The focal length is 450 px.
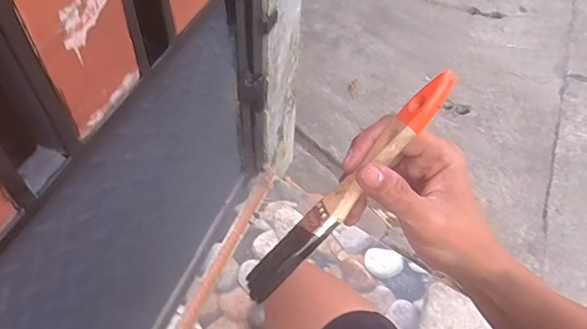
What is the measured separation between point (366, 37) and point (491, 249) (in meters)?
1.47

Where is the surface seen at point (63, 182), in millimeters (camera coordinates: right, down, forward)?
(-199, 16, 391)

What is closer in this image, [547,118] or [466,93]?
[547,118]

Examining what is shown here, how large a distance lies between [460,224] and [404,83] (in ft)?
4.27

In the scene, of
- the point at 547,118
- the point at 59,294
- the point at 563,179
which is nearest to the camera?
the point at 59,294

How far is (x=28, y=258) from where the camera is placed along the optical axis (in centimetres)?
38.0

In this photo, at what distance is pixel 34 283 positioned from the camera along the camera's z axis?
0.39 meters

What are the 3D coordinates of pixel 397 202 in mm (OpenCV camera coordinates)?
(59, 21, 255)

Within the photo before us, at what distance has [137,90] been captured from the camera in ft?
1.50

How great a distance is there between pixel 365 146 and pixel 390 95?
1264 mm

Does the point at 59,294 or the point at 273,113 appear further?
the point at 273,113

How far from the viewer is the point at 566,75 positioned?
4.913 feet

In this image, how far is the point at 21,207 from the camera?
352 mm

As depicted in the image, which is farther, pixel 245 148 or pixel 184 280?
pixel 245 148

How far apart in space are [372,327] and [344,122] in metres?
0.85

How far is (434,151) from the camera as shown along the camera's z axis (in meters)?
0.28

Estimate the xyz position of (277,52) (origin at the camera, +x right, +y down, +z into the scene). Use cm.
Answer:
(-2.9, -19.7, 79.8)

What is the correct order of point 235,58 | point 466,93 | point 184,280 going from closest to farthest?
point 235,58
point 184,280
point 466,93

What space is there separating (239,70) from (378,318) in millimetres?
420

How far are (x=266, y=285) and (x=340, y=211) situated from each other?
0.07 m

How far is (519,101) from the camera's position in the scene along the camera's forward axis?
1.46 m

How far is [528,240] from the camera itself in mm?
1096

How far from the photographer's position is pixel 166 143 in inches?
22.62
